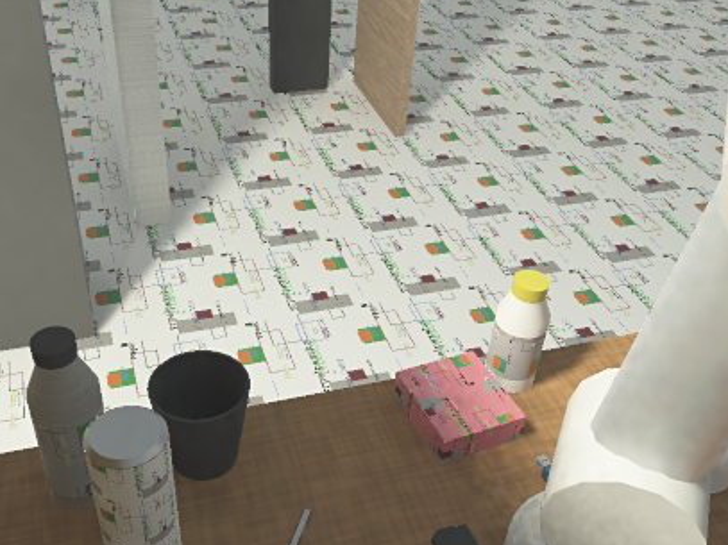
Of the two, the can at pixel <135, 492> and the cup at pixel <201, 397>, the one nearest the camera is the can.
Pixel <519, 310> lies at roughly seven hundred sixteen millimetres from the camera.
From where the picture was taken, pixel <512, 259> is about two thousand one hundred ninety millimetres away.
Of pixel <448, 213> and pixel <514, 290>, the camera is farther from pixel <448, 213>.
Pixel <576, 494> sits four hundred ninety-three millimetres from the camera.
